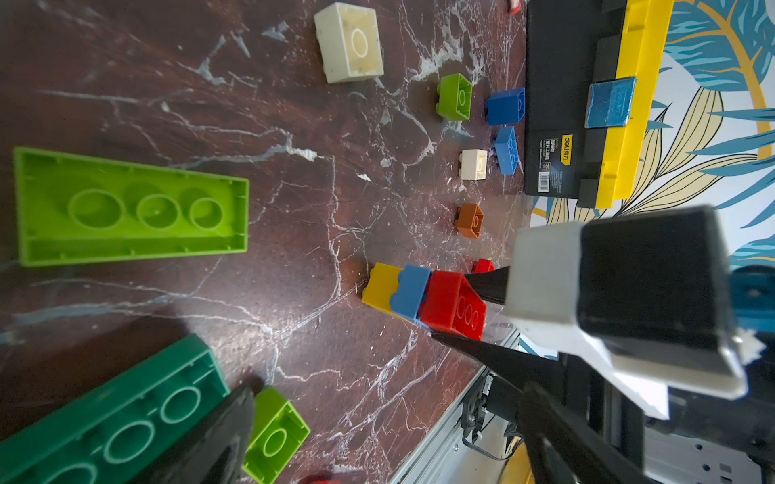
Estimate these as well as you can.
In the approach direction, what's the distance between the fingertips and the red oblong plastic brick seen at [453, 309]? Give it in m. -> It's 0.061 m.
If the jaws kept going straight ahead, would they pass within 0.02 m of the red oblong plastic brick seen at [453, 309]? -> no
